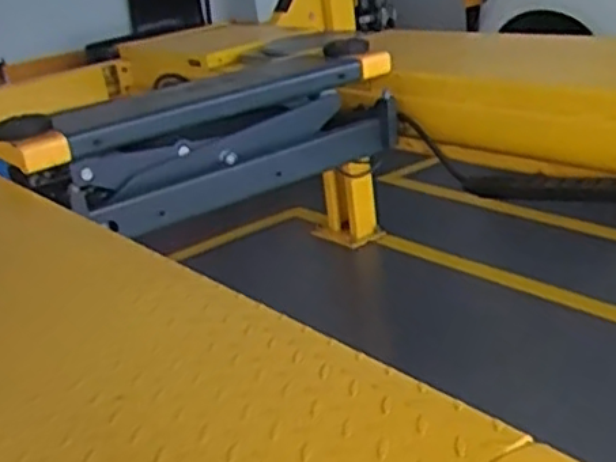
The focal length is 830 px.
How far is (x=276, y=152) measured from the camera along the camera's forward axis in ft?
5.523

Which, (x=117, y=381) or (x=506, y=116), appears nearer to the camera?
(x=117, y=381)

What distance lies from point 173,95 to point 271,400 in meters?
1.048

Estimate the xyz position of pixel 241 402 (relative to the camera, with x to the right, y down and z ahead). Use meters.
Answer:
(-0.057, 0.148, 0.712)

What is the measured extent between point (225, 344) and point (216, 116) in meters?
0.916

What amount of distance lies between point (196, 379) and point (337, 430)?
15.5 cm

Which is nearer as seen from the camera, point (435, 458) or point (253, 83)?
point (435, 458)

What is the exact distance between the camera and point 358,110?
192.2cm

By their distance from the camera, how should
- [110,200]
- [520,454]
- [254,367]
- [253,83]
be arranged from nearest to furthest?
[520,454], [254,367], [110,200], [253,83]

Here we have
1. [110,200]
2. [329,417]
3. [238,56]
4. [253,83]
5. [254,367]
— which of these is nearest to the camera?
[329,417]

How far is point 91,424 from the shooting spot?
2.293 feet

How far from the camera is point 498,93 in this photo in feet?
5.863

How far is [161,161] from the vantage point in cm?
159.0

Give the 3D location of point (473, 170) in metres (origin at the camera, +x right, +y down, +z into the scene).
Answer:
(0.350, -0.128, 1.754)

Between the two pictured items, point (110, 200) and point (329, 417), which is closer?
point (329, 417)

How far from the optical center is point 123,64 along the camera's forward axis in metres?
2.758

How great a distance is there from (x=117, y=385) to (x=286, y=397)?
161 millimetres

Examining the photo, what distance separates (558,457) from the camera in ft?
1.989

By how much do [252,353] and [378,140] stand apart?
1125 mm

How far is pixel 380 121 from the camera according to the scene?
1.834 meters

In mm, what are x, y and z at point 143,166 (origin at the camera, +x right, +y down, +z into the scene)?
(-316, -124, 1592)

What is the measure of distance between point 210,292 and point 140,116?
2.458ft

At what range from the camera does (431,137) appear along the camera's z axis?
5.941ft
